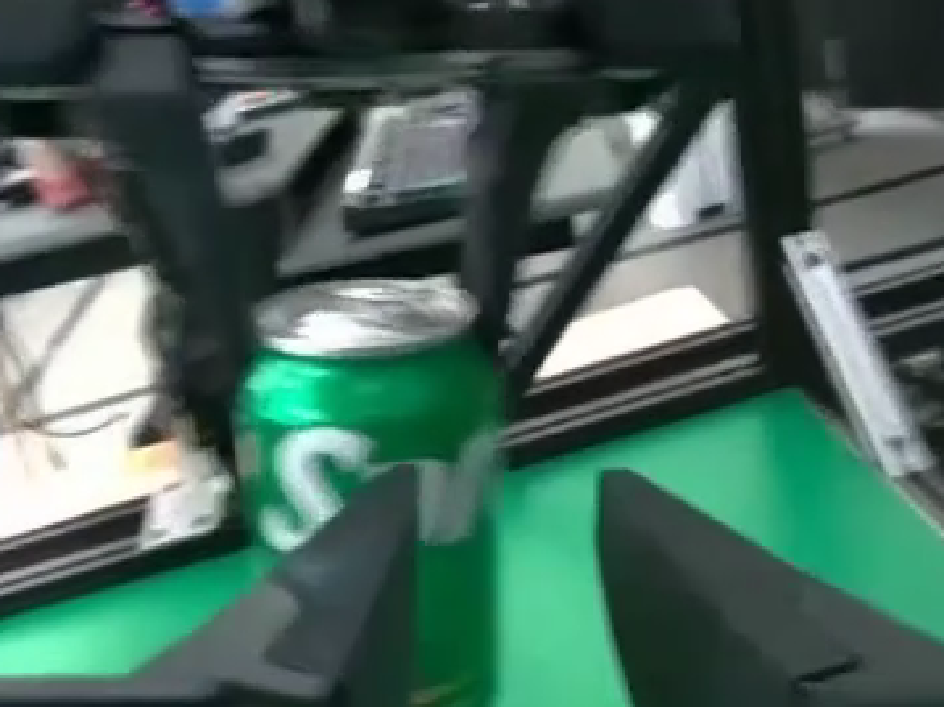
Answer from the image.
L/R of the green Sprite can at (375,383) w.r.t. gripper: left
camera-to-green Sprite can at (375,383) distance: 19 cm
